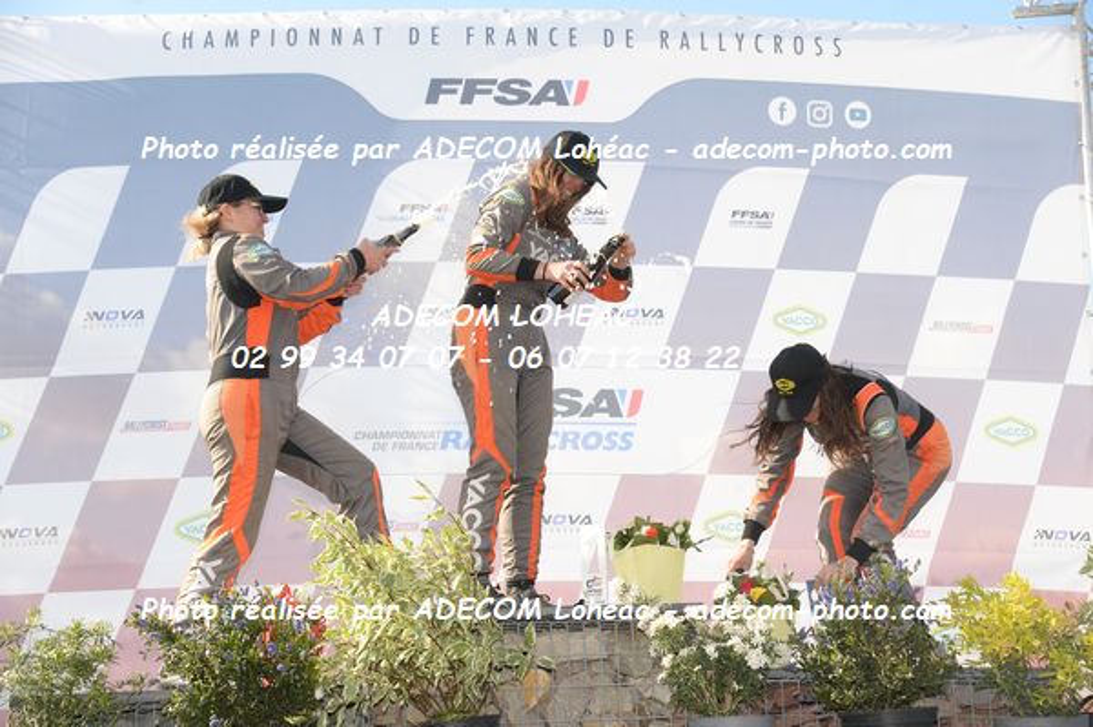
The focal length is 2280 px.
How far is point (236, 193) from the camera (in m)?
7.235
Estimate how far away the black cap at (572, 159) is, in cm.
745.0
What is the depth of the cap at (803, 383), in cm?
720.0
